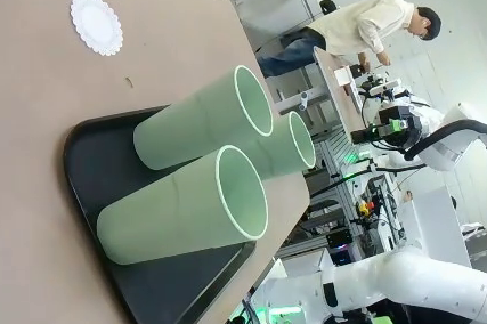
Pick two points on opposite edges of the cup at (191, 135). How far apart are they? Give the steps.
Physical span ≈ 16.6 cm
Endpoints: (144, 163), (264, 94)
Span in pixels = √((264 - 144)² + (163 - 94)²) = 138 px
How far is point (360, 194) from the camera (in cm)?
235.2
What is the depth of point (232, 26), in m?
0.849
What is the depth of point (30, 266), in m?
0.302
